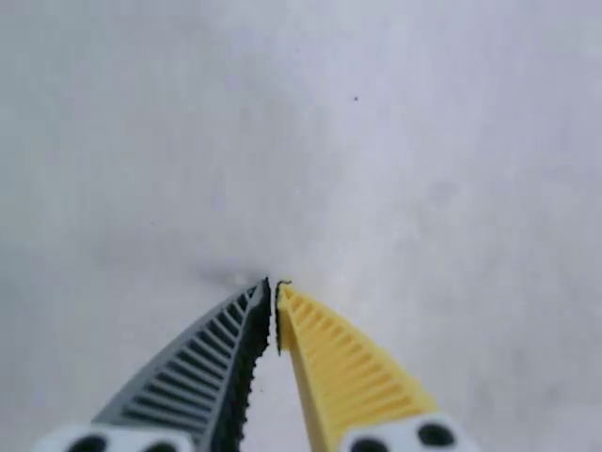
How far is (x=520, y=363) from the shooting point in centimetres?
14.1

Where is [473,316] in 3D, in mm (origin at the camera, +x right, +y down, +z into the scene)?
(55, 29, 138)

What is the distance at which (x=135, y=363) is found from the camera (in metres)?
0.134

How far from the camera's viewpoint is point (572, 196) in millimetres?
135

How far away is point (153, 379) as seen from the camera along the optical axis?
87 mm

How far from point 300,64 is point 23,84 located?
0.264ft

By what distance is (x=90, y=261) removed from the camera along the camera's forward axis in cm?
13.0

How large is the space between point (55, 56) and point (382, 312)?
12.4cm

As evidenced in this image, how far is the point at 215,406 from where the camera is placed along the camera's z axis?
83 millimetres

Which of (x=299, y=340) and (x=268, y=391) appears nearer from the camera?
(x=299, y=340)

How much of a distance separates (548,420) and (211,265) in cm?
12.5

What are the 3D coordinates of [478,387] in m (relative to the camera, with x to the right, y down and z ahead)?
(0.058, 0.053, 0.141)

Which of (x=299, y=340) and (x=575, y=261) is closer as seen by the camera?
(x=299, y=340)

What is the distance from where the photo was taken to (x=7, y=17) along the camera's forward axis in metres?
0.121

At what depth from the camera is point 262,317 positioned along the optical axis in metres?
0.117

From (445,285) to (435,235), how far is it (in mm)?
17

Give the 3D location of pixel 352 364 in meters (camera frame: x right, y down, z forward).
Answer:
(0.011, 0.031, 0.096)

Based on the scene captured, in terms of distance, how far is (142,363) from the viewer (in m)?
0.135

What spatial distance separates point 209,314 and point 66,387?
0.210 feet

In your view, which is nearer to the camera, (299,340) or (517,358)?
(299,340)

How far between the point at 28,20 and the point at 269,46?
0.227 ft
